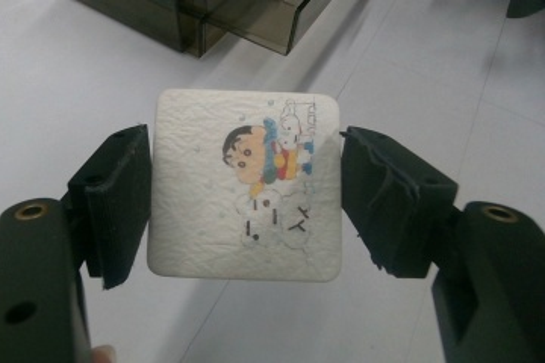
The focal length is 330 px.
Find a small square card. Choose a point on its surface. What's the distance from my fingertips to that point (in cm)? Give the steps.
Where the fingertips would meet: pixel (238, 167), depth ~ 10.8 cm
Small square card: pixel (244, 218), depth ~ 9.1 cm
Forward = object depth - fingertip depth = 9.1 - 10.8 = -1.7 cm
Right of the fingertips ~ 0.1 cm
Down from the fingertips ~ 1.5 cm
Total distance = sqrt(forward**2 + right**2 + down**2) = sqrt((-1.7)**2 + 0.1**2 + 1.5**2) = 2.3 cm
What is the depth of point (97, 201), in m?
0.070
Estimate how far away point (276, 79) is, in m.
0.249
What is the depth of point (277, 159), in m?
0.094
